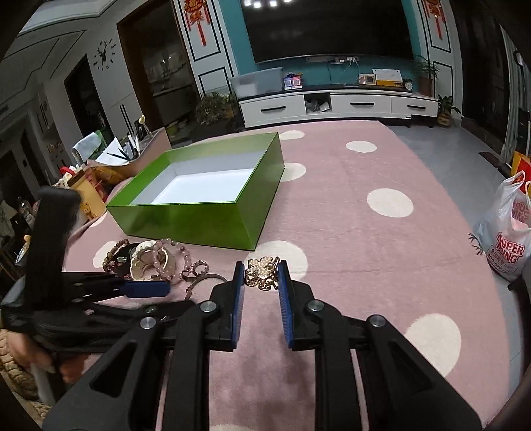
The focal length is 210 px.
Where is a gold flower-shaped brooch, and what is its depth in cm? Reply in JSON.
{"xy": [262, 274], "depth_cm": 11.9}
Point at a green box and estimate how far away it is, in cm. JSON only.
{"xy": [198, 212], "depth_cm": 22.1}
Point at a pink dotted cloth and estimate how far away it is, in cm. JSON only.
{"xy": [348, 232], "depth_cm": 23.2}
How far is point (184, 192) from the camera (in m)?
0.395
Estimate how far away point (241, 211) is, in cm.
20.7
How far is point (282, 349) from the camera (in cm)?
14.9
